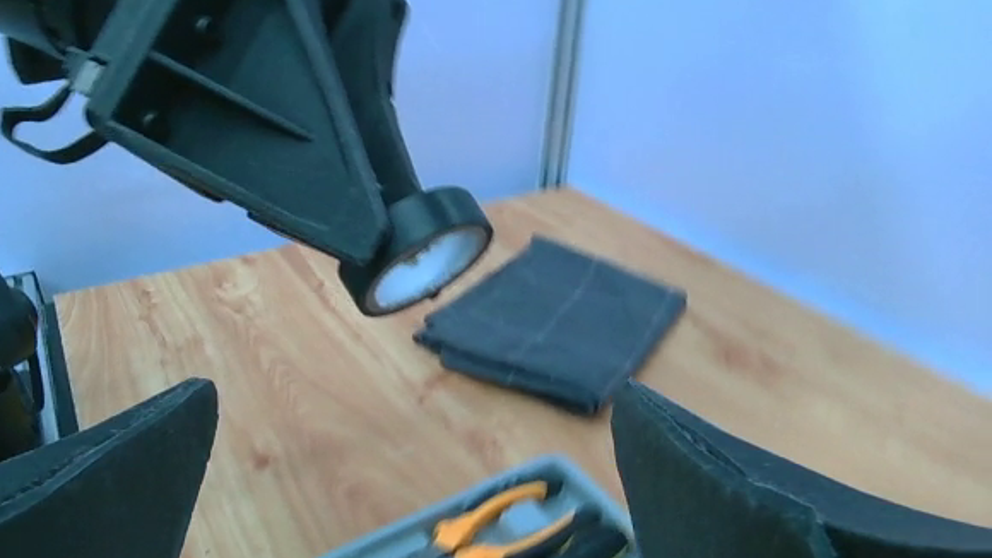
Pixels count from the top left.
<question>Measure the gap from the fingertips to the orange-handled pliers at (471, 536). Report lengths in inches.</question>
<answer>11.7 in</answer>
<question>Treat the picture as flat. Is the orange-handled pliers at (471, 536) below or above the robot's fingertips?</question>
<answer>below</answer>
